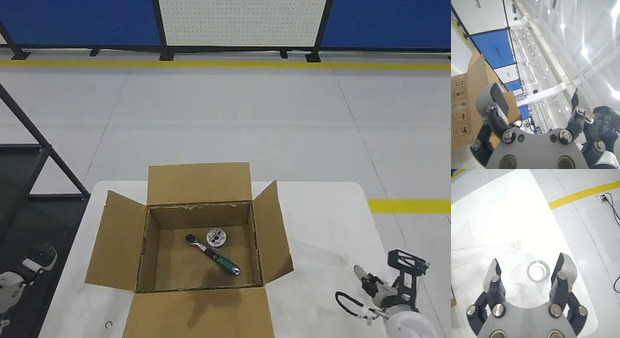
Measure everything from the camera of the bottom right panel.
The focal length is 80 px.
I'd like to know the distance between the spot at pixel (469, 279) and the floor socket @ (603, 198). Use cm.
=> My estimate is 144.0 centimeters.
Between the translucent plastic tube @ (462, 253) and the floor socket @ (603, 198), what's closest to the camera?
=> The translucent plastic tube is in front.
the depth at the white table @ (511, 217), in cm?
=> 25.5 centimeters or so.
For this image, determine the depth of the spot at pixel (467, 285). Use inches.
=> That's 9.3 inches.
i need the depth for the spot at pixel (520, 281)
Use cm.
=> The camera is 22.6 centimeters from the spot at pixel (520, 281).
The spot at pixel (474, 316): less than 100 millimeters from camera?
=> Yes
